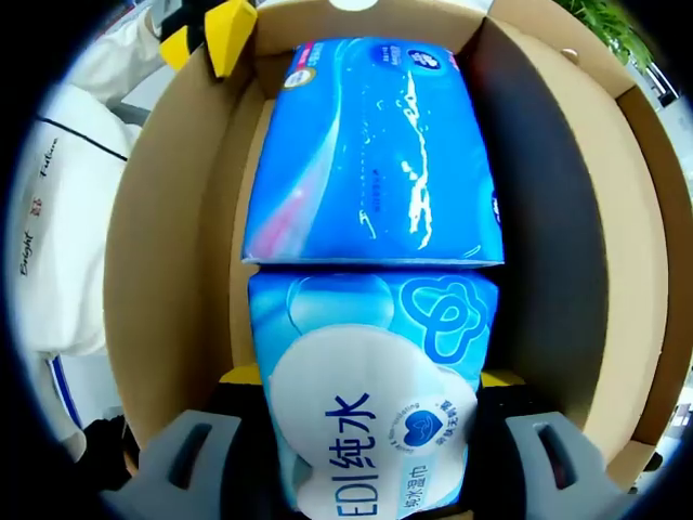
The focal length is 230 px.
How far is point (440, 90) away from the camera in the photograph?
81mm

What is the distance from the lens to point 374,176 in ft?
0.245

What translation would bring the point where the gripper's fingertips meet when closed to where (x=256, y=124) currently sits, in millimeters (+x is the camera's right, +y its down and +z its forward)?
(-94, -162, 6)

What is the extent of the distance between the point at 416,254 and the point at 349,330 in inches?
1.27

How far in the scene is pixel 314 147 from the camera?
0.246 feet

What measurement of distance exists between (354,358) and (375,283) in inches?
0.95

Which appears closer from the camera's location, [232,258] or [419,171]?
[419,171]

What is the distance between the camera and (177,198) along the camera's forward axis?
0.245 ft

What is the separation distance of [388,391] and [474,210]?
6.9 cm

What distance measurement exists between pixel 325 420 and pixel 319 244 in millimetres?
59

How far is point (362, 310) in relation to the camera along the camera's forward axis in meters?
0.069

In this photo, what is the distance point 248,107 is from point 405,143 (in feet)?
0.412

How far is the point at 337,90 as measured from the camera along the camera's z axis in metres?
0.078

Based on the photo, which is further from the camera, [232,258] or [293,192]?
[232,258]

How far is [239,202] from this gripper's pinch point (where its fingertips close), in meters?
0.134

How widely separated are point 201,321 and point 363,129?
0.121 metres

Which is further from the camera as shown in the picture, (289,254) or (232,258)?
(232,258)

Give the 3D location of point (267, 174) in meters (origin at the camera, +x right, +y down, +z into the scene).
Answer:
(-0.036, -0.033, 0.075)

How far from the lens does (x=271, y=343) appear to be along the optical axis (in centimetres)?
7.1

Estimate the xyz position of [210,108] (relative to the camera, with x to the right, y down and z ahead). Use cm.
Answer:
(-8.4, -8.5, 8.0)

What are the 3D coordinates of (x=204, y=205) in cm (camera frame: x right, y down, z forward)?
(-8.6, -3.2, 9.7)

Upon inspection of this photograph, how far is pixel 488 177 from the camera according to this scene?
0.255 feet

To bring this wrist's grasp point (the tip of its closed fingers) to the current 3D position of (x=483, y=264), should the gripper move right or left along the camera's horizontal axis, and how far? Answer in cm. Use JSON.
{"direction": "right", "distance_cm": 3.2}

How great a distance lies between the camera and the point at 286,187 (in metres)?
0.074
